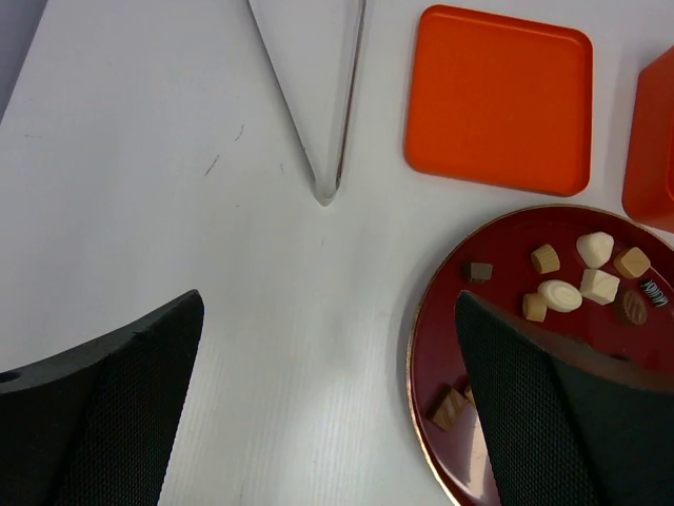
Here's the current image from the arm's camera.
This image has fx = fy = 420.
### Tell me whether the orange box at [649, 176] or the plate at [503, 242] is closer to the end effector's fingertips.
Go with the plate.

